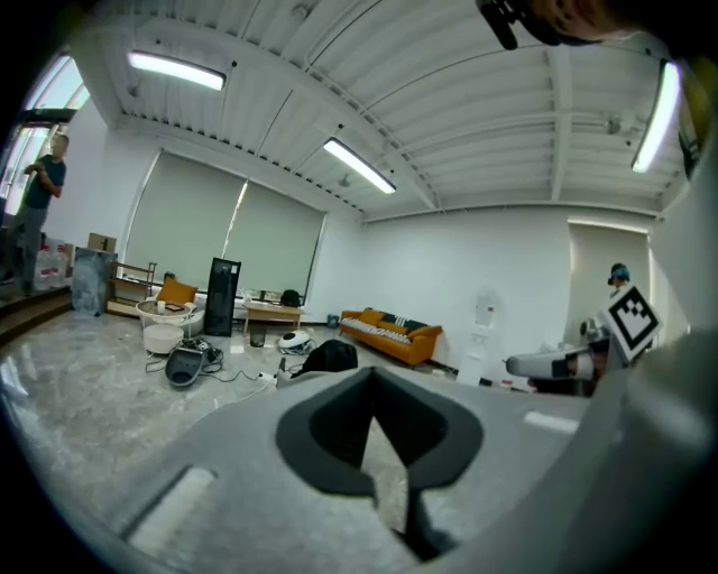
Q: 1 metre: is the surface at (387, 172) farther than that from the camera? Return a boolean.
A: true
Q: how far away is the surface at (217, 212) from the bag near (330, 357)
A: approximately 3.18 metres
Q: Distance, the surface at (429, 343) to the surface at (330, 237)?
A: approximately 2.81 metres
Q: Need the farther of the surface at (330, 237) and the bag near (330, 357) from the camera.
A: the surface at (330, 237)
Q: am i right that the surface at (341, 270) is further from camera than the surface at (217, 212)
Return a boolean.
A: true
